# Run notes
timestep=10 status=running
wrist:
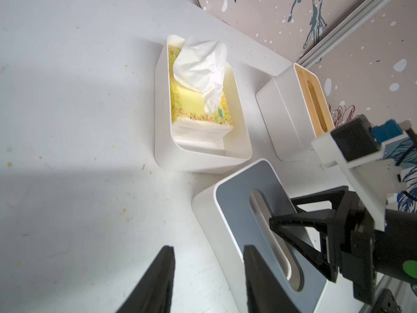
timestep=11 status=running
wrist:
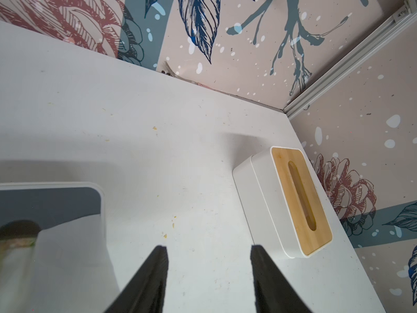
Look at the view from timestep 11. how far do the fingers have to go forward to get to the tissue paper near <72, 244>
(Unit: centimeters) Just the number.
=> 3.7
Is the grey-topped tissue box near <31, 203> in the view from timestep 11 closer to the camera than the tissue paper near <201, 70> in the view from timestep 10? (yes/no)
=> Yes
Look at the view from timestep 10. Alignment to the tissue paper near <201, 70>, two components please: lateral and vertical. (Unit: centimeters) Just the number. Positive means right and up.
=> (-1.3, 7.3)
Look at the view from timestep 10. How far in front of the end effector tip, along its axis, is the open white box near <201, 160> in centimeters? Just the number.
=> 12.6
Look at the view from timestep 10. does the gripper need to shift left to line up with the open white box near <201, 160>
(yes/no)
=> Yes
